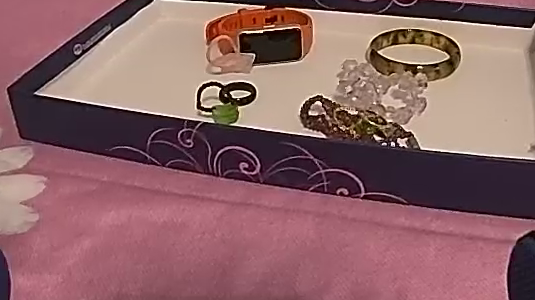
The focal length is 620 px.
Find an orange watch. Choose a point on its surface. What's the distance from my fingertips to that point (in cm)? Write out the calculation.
Where the fingertips would meet: pixel (260, 242), depth ~ 12.9 cm
Orange watch: pixel (265, 33), depth ~ 39.7 cm
Forward = object depth - fingertip depth = 39.7 - 12.9 = 26.8 cm
Right of the fingertips ~ 0.5 cm
Down from the fingertips ~ -6.2 cm
Total distance = sqrt(forward**2 + right**2 + down**2) = sqrt(26.8**2 + 0.5**2 + (-6.2)**2) = 27.5 cm
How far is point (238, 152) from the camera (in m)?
0.289
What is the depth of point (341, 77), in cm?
38.2
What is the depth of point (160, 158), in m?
0.308
